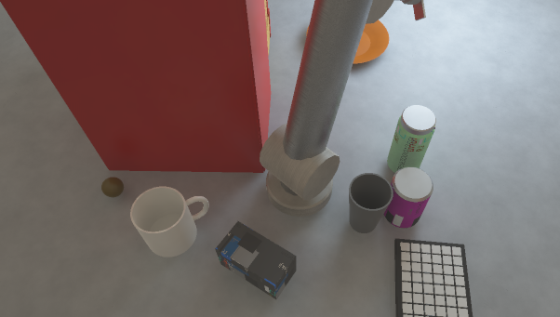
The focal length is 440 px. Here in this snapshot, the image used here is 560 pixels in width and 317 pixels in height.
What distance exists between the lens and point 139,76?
70.6 centimetres

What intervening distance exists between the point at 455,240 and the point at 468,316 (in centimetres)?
15.0

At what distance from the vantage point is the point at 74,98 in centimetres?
75.4

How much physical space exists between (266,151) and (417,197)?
0.278m

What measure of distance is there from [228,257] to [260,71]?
1.073 feet

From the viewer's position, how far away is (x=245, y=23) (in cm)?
61.1

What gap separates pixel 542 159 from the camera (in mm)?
904

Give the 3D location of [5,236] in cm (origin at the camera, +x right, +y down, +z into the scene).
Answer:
(-50.1, 14.5, 85.0)

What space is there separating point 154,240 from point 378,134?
20.18 inches

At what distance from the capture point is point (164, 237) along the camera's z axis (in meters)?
0.748

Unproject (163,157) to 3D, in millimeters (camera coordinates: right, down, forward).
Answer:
(-226, -1, 882)

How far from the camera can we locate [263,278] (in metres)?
0.708

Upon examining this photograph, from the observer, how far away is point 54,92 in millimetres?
1062

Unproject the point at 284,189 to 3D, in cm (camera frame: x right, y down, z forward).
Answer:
(1.0, 6.0, 84.4)

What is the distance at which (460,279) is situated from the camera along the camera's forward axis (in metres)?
0.742

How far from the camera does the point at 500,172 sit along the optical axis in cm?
88.9
